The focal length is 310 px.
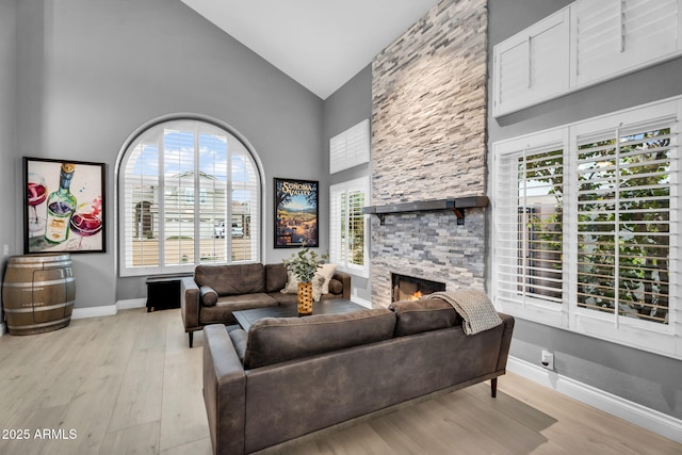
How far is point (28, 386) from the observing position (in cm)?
262

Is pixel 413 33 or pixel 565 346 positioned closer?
pixel 565 346

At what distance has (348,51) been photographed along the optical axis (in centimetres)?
494

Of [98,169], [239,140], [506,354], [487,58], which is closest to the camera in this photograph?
[506,354]

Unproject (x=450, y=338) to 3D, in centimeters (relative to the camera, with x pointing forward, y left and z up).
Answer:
(213, -76, -77)

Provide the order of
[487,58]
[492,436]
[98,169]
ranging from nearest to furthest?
[492,436] < [487,58] < [98,169]

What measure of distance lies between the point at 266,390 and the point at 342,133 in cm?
492

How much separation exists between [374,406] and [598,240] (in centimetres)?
209

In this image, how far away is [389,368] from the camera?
192 centimetres

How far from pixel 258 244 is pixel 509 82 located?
189 inches

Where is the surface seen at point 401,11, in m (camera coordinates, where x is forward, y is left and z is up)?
(3.96, -0.78, 2.79)

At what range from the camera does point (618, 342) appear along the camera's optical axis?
7.35 ft

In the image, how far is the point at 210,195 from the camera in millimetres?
5613

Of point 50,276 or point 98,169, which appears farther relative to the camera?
point 98,169

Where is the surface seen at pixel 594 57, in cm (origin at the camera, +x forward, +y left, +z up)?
(236, -194, 131)

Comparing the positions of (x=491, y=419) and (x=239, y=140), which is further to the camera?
(x=239, y=140)

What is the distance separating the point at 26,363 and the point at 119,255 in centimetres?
220

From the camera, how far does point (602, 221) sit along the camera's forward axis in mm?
2330

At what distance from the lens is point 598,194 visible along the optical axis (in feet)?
7.75

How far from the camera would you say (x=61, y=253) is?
4.46 metres

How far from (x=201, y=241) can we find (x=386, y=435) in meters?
4.63

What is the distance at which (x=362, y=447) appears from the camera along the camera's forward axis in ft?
6.34

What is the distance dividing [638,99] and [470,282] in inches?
79.3
